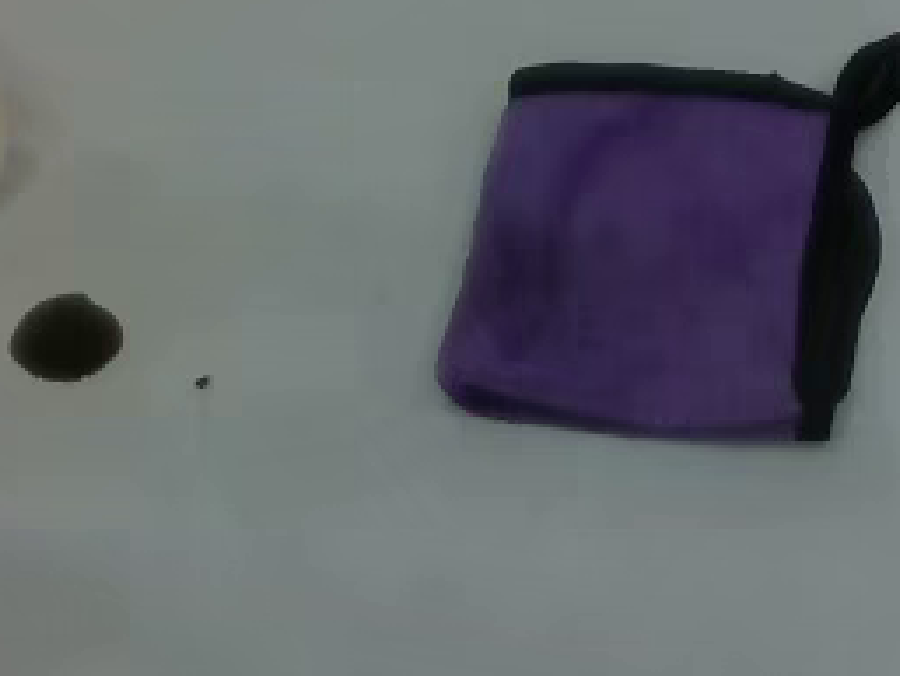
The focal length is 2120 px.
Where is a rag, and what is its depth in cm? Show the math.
Pixel: (663, 250)
Endpoints: (481, 185), (876, 262)
Size in the image = √((876 − 481)² + (262 − 185)²) = 402 px
Physical size ≈ 11.5 cm
Depth = focal length × physical size ÷ size in the image = 2120 × 11.5 ÷ 402 = 60.6 cm
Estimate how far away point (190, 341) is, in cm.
60.1
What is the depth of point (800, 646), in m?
0.534
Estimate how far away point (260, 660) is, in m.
0.544
